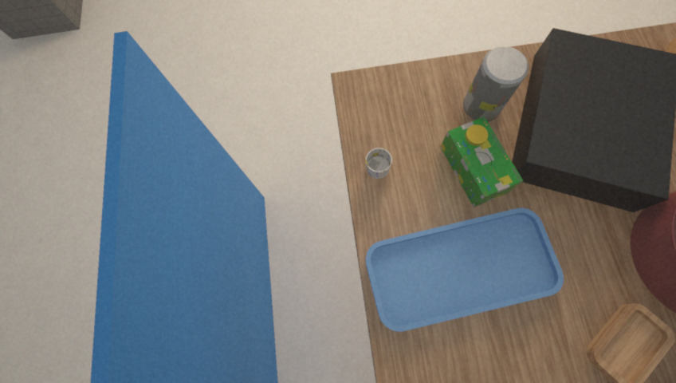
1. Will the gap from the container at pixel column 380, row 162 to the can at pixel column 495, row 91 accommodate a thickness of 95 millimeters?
yes
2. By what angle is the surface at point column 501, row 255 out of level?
0 degrees
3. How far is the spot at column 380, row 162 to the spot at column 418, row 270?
189 millimeters
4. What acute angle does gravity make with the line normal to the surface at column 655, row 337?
1 degree
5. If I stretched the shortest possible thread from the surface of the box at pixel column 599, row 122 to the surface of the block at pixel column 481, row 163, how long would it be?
11 millimeters
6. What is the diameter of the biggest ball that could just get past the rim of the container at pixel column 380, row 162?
40 millimeters
